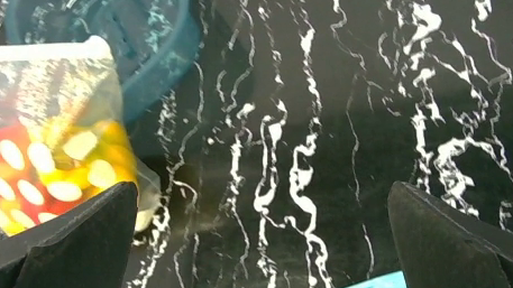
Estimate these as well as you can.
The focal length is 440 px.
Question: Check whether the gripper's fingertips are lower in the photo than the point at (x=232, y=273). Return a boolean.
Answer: false

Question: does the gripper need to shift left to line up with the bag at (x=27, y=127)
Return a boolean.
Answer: true

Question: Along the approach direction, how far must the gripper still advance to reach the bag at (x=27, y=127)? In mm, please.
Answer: 175 mm

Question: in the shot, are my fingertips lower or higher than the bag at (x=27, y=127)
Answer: lower

